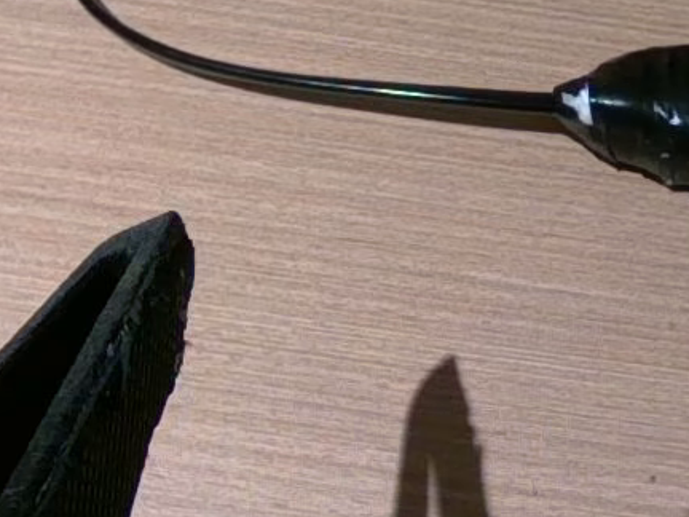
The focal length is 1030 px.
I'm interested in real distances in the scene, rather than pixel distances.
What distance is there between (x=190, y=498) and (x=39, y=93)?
0.359 feet

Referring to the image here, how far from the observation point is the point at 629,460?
8.44 inches

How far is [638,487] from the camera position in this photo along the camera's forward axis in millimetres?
212

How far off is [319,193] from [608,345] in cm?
7.6

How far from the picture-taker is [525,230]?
240 mm

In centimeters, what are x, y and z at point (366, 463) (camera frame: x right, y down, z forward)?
(0.5, 4.3, 21.9)

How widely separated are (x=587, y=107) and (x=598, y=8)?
0.170 ft

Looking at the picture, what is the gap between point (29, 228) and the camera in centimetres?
24.8

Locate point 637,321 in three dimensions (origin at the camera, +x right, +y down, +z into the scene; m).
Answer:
(0.067, 0.014, 0.229)

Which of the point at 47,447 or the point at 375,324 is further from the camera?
the point at 375,324

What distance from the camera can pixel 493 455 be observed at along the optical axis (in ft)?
0.71

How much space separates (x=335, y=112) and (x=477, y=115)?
3.5 cm

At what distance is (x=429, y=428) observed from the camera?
22.1 centimetres

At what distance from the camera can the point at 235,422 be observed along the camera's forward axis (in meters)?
0.22

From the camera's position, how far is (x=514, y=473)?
21.5cm

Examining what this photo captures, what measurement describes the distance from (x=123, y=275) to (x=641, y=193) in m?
0.16

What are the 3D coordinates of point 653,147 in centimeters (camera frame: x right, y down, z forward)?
(7.0, -2.6, 22.9)

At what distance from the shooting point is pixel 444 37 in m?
0.27

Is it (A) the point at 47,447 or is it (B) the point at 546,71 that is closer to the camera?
(A) the point at 47,447

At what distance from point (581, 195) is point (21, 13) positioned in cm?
14.9
